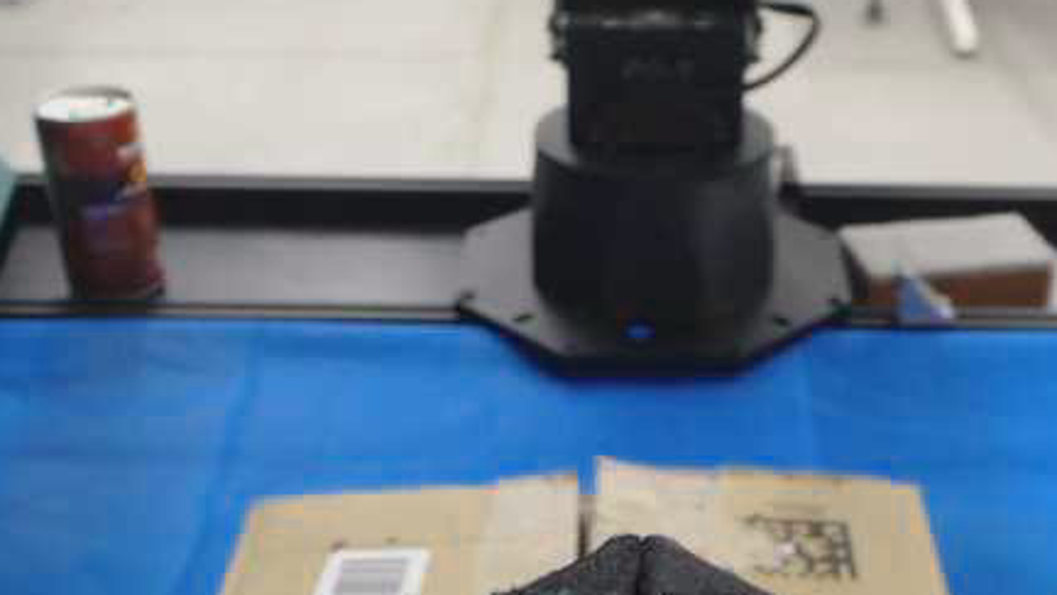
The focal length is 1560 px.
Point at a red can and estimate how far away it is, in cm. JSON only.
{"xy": [101, 189], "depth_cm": 85.9}
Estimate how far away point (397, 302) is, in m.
0.846
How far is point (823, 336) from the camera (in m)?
0.801
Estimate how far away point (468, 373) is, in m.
0.769
